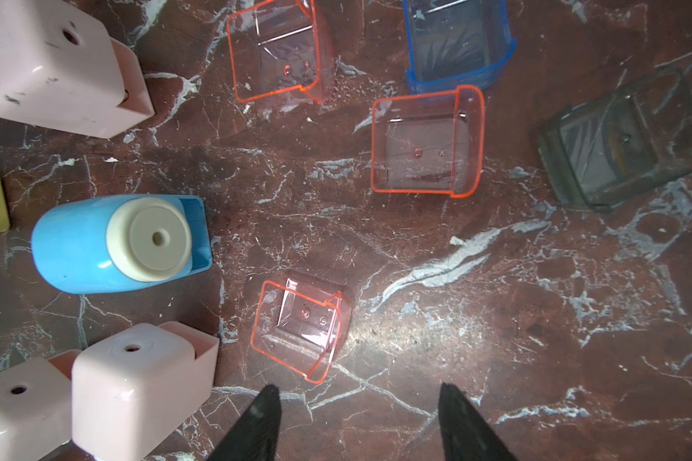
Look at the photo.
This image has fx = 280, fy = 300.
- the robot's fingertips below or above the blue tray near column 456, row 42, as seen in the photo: below
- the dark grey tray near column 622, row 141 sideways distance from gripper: 15.3 cm to the right
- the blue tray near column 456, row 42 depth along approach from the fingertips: 14.5 cm
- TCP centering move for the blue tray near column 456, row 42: 6.0 cm to the right, then 11.5 cm up
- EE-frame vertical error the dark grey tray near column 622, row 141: 6.5 cm up
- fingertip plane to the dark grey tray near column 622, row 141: 10.6 cm
